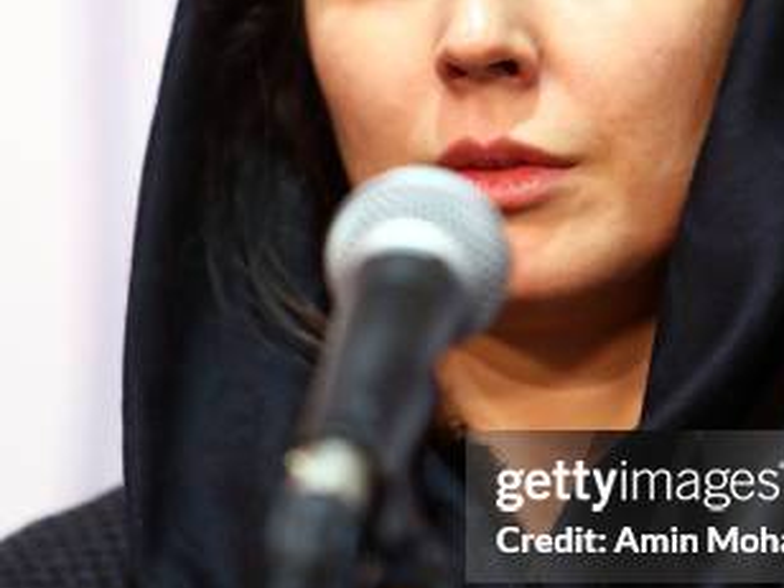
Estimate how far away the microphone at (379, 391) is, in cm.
191.8
